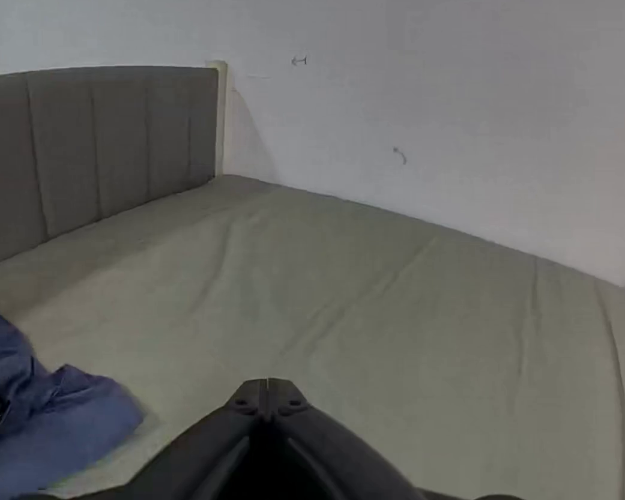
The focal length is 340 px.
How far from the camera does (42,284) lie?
0.441 meters

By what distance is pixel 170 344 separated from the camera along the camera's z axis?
0.397 metres

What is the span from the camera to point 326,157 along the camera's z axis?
992 millimetres

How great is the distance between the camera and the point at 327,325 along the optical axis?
0.483m

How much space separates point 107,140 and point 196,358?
55.4 cm

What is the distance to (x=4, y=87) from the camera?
1.255 feet

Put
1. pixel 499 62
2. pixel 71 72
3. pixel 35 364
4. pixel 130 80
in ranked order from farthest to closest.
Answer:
pixel 499 62, pixel 130 80, pixel 71 72, pixel 35 364

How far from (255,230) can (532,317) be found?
597 millimetres

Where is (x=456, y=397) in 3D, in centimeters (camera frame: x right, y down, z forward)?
(18.6, 18.4, 38.5)

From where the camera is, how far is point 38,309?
1.284ft

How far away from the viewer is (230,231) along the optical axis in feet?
2.337

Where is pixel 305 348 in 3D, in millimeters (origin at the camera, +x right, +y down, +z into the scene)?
(-7, 129, 434)

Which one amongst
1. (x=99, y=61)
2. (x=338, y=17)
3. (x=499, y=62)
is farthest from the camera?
(x=99, y=61)

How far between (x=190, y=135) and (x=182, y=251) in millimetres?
463

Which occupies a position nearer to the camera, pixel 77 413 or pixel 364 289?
pixel 77 413

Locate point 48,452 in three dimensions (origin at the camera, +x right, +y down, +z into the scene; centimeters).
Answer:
(-24.3, 19.9, 21.9)

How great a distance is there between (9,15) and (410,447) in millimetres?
2967

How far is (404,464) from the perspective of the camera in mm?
297

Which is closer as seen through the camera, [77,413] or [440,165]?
[77,413]

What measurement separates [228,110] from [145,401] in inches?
38.29

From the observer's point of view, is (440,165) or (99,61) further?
(99,61)

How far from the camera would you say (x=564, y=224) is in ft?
2.596

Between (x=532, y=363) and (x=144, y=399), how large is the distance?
0.541m
